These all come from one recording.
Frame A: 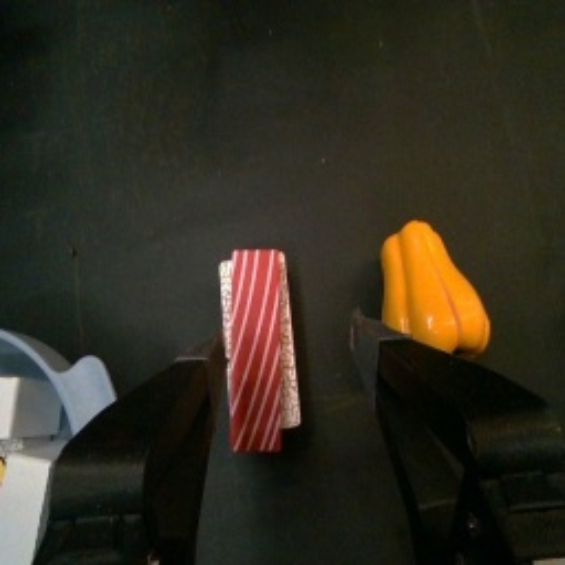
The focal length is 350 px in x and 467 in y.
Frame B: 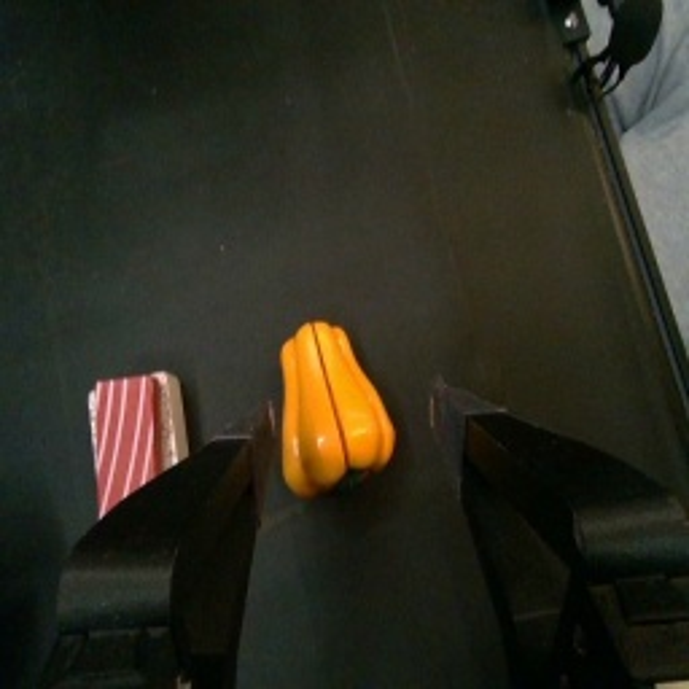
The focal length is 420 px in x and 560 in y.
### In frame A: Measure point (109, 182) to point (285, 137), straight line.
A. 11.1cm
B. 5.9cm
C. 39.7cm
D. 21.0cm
A

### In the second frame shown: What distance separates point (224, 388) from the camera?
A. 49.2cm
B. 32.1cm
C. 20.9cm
C

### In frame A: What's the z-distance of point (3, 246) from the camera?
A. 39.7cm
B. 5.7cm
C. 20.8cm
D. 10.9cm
C

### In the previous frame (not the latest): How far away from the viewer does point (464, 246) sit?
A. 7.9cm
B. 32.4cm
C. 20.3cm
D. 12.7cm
C

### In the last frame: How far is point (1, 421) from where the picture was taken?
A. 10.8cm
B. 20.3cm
B

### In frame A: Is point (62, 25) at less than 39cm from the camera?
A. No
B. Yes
B

